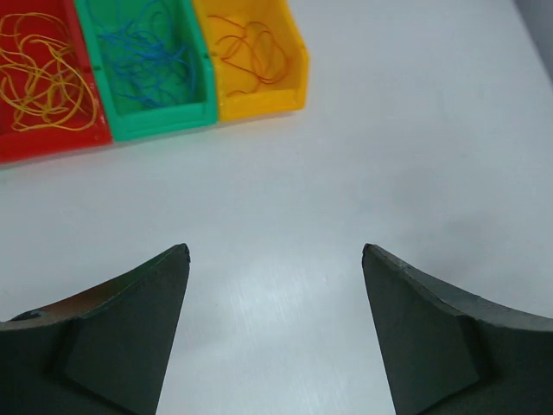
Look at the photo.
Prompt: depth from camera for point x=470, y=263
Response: 502mm

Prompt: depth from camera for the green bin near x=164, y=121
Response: 386mm

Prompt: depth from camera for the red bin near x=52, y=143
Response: 350mm

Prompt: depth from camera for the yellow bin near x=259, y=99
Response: 422mm

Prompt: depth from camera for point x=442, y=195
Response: 520mm

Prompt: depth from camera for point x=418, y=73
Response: 572mm

